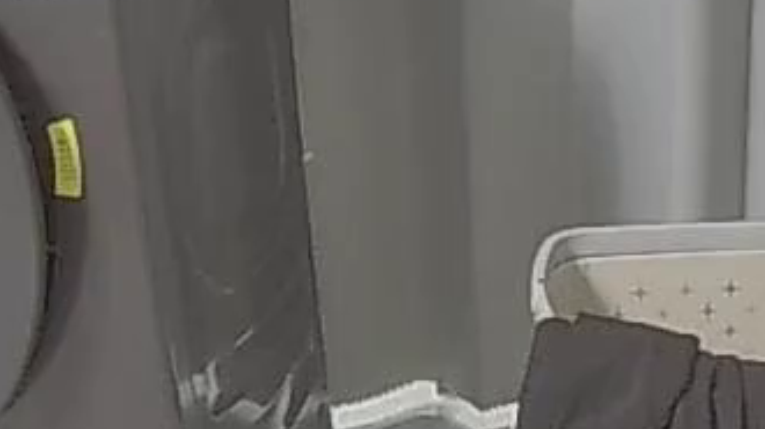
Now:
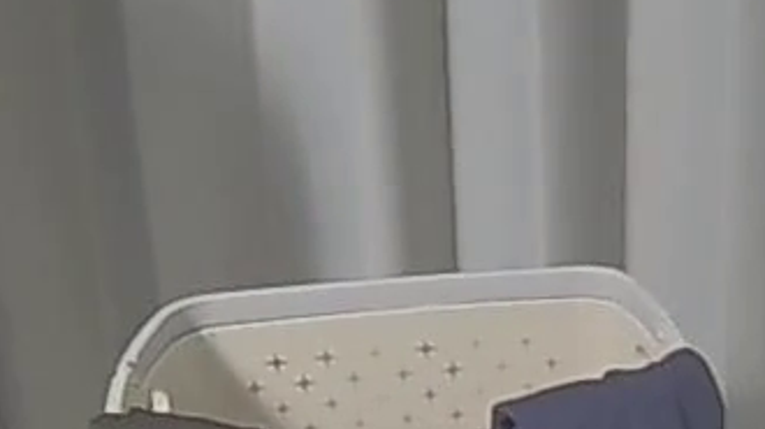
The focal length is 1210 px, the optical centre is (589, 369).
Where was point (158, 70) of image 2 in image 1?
[493, 29]
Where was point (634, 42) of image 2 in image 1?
out of view
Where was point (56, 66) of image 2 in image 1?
[386, 21]
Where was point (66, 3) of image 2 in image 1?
out of view
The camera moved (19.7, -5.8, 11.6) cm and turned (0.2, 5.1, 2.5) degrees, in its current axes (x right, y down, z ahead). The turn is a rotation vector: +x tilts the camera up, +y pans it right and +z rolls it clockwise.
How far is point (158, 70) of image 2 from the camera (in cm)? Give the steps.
In image 1: (493, 29)
Lens distortion: too large to triangulate
Depth: about 115.6 cm
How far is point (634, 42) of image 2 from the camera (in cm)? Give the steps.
In image 1: out of view, so can't triangulate
Depth: about 124.3 cm
